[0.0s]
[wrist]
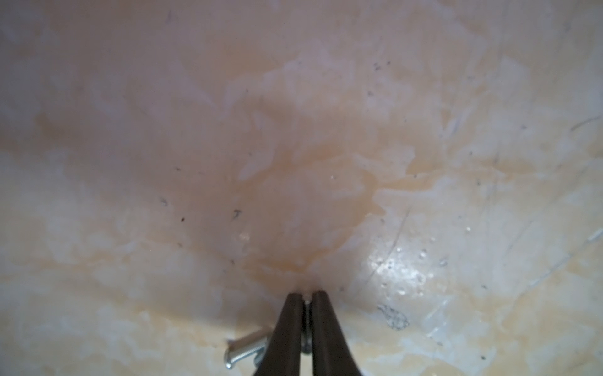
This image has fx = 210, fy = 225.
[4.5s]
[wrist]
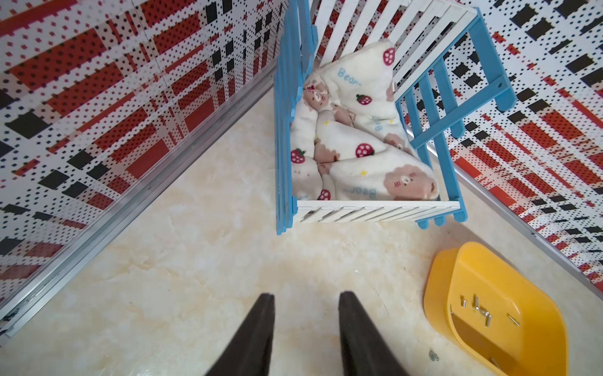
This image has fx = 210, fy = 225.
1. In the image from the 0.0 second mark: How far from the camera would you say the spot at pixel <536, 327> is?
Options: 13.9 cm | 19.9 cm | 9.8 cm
9.8 cm
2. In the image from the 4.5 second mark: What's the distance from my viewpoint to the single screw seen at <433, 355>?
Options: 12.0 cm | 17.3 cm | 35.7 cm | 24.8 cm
35.7 cm
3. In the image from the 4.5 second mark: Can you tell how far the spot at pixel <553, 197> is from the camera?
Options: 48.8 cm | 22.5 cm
48.8 cm
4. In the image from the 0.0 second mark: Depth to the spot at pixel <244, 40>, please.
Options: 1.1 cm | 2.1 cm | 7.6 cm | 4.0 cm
7.6 cm
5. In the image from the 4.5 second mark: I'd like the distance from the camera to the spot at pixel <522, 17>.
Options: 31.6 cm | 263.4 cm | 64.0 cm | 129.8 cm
31.6 cm
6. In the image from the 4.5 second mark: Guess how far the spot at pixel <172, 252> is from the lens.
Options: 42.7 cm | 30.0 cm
30.0 cm
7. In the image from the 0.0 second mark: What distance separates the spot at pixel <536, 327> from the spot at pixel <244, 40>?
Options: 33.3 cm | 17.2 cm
17.2 cm
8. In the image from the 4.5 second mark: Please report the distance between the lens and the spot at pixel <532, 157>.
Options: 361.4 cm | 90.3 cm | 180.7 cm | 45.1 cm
45.1 cm
